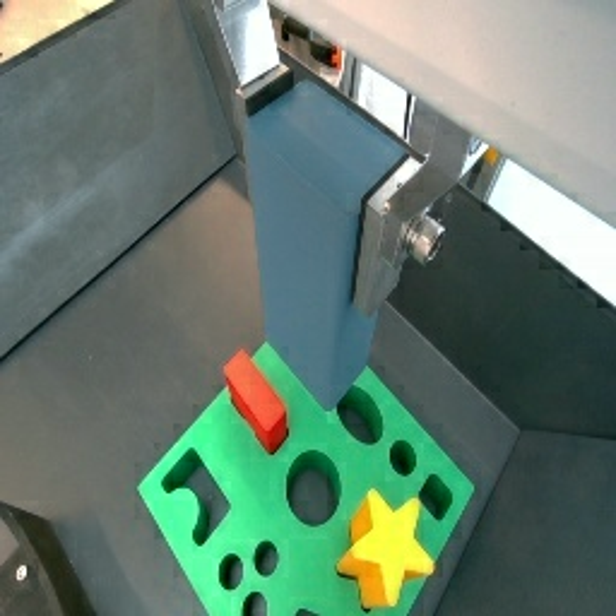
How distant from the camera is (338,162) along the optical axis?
0.393ft

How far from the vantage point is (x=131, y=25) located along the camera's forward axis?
20.33 inches

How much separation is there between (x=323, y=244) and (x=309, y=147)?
2.4cm

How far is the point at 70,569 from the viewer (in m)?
0.364

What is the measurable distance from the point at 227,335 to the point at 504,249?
320 millimetres

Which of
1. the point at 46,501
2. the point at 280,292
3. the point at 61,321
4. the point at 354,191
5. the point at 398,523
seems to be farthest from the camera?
the point at 61,321

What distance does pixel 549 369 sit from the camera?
379mm

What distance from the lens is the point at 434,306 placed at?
45.3 centimetres

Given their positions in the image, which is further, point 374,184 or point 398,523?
point 398,523

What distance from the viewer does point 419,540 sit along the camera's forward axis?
34.0cm

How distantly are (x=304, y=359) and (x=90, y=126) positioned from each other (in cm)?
46.6

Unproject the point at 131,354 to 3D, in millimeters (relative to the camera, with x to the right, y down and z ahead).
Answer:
(-210, 44, 463)

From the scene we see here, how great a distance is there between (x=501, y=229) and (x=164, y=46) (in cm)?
48.6

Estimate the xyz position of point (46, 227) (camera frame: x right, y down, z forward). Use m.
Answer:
(-0.322, -0.077, 0.472)

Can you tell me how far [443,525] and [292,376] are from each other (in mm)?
180

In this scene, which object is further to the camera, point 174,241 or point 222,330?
point 174,241

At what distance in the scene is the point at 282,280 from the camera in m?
0.160

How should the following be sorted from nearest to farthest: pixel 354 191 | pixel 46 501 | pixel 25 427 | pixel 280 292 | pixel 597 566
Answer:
pixel 354 191 < pixel 280 292 < pixel 597 566 < pixel 46 501 < pixel 25 427

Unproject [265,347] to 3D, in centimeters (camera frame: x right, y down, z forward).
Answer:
(-3.9, 3.3, 41.5)

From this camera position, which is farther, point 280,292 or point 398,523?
point 398,523

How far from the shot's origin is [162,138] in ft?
1.775

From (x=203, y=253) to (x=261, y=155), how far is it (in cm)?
41.4

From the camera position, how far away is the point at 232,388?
0.353 meters
